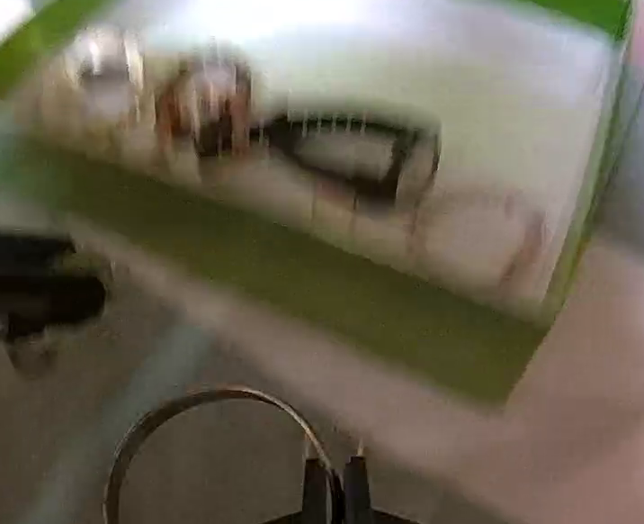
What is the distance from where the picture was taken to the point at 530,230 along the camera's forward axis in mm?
224

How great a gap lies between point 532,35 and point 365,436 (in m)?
0.229

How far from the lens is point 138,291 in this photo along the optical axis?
22.3 centimetres

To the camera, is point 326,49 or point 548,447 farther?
point 326,49

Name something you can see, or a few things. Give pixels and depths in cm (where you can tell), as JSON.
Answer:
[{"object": "box", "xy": [345, 308], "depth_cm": 18.5}, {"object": "bangle", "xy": [201, 469]}]

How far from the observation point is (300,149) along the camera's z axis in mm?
254

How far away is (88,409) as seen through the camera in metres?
0.195

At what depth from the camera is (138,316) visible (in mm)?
216

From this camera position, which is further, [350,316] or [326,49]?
[326,49]

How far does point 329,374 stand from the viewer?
0.197m

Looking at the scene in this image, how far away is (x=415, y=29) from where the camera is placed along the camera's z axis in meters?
0.307

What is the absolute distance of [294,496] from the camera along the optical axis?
0.174 metres

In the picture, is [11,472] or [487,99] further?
[487,99]

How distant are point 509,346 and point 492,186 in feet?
0.348

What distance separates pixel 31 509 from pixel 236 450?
0.086m

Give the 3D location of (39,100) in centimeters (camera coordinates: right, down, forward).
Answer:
(-15.7, -9.4, 27.2)

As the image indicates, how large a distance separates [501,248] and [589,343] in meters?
0.053

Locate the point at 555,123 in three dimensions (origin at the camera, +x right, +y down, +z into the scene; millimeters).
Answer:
(119, -74, 262)
